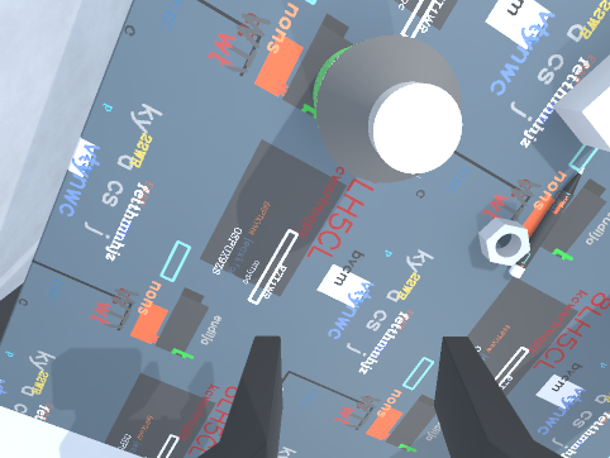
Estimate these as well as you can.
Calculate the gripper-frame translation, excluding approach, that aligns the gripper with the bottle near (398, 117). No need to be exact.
Translate 0.02 m to the right and 0.05 m up.
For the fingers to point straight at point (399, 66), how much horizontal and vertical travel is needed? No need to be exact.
Approximately 0.02 m to the right and 0.06 m up.
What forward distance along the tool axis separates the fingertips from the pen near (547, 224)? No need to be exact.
About 0.23 m.
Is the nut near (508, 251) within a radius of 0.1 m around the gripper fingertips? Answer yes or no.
No
